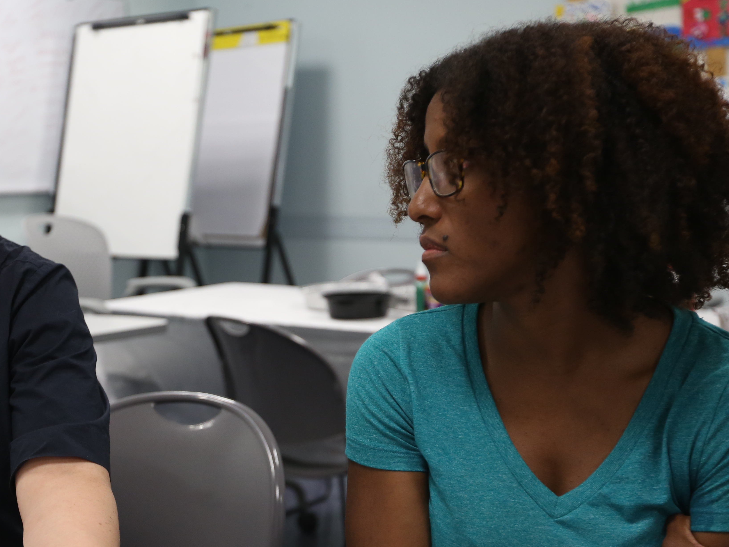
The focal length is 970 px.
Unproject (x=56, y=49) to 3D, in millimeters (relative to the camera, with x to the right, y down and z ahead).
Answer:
(-1666, -1213, 5179)

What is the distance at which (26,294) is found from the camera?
4.35ft

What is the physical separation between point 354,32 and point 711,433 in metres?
4.51

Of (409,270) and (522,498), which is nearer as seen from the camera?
(522,498)

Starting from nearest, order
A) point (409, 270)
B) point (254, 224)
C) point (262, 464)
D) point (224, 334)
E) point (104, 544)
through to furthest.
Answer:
point (104, 544)
point (262, 464)
point (224, 334)
point (409, 270)
point (254, 224)

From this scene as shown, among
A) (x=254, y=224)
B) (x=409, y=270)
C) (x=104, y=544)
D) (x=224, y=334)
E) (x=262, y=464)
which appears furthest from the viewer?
(x=254, y=224)

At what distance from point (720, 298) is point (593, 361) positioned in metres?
2.25

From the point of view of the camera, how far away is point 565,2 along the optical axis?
465 centimetres

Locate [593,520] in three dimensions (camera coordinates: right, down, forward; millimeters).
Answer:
(245, 266, 1060)

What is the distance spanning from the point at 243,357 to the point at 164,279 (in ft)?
5.68

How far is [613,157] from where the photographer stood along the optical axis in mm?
1091

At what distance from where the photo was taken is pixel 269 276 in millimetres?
5529

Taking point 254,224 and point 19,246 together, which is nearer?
point 19,246

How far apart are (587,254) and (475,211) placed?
132 mm

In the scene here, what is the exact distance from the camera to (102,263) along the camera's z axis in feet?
13.5

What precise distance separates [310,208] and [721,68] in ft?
7.33

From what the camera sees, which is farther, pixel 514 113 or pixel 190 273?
pixel 190 273

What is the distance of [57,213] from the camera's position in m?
5.08

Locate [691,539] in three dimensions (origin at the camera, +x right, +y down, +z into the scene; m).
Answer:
(0.34, 0.28, 1.04)

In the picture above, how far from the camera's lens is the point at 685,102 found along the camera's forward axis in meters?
1.09

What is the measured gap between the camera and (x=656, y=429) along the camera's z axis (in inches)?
42.8

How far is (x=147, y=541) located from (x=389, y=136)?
26.9 inches

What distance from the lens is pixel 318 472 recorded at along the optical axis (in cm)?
257
